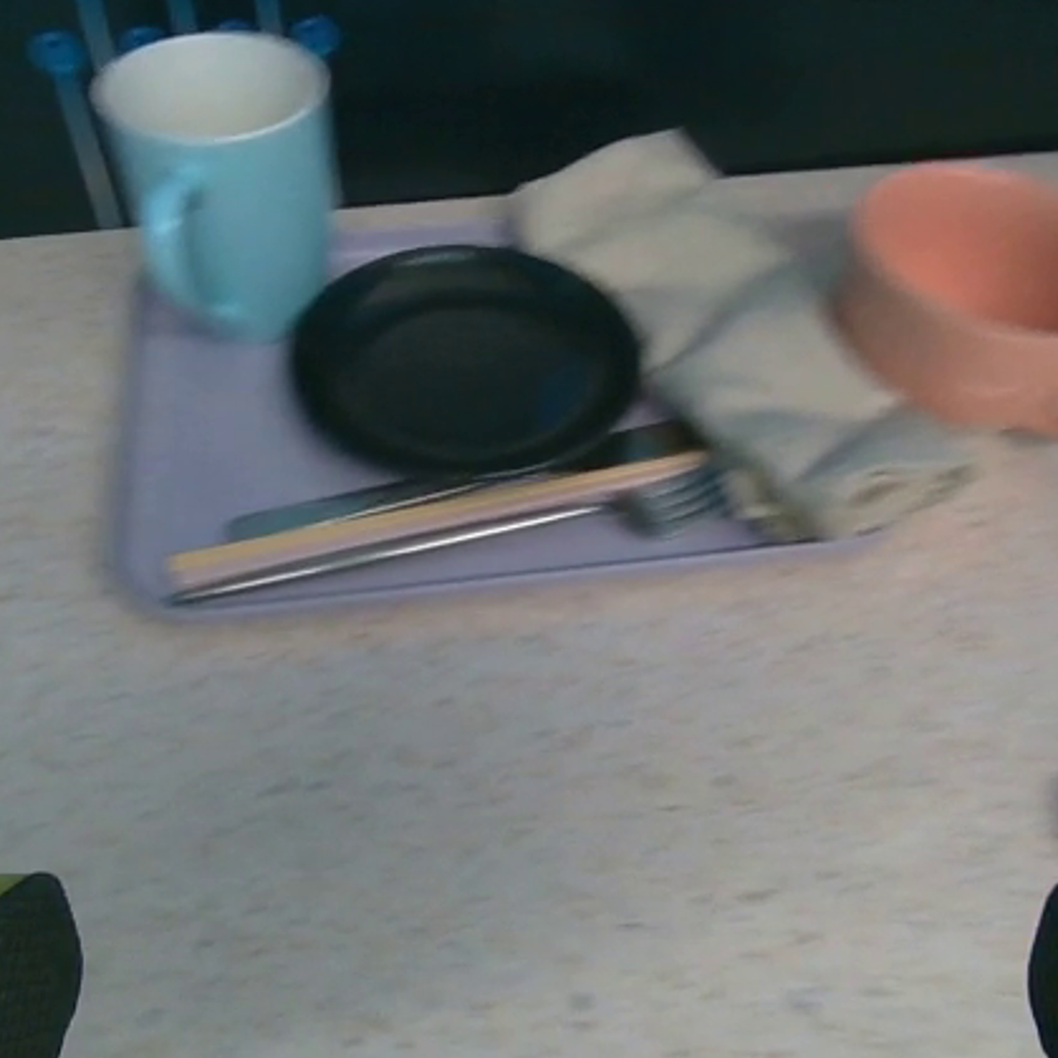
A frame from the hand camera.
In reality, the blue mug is 8.0cm wide.
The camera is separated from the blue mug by 36.3cm.
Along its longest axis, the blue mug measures 11.6cm.
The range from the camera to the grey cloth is 40.7cm.
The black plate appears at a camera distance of 42.2cm.
